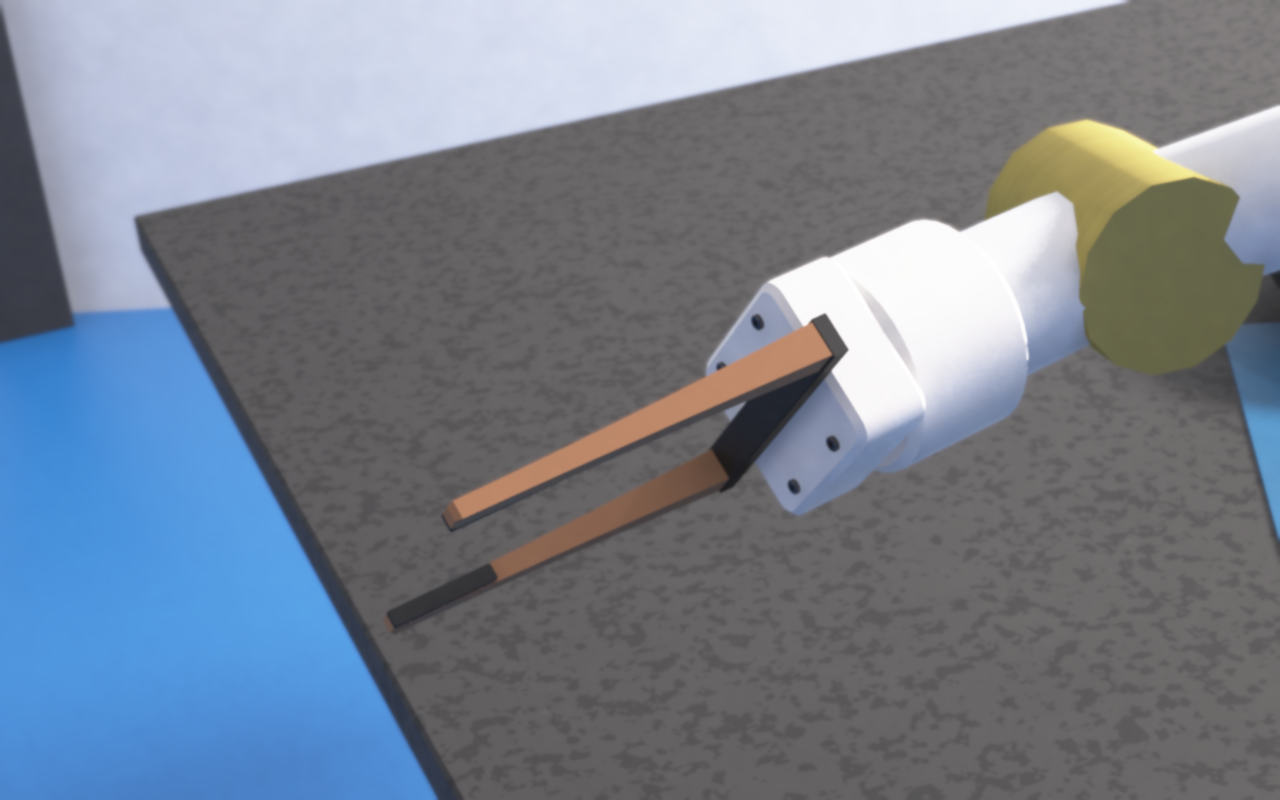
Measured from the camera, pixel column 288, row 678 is 2.76m away.
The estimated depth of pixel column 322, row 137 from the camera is 3.83m.
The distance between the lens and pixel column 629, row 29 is 3.68m.
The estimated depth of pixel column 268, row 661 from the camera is 2.80m.
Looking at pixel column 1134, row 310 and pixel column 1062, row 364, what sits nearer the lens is pixel column 1134, row 310.
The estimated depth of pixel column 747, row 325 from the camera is 0.69m.
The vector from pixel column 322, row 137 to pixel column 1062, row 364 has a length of 2.80m.
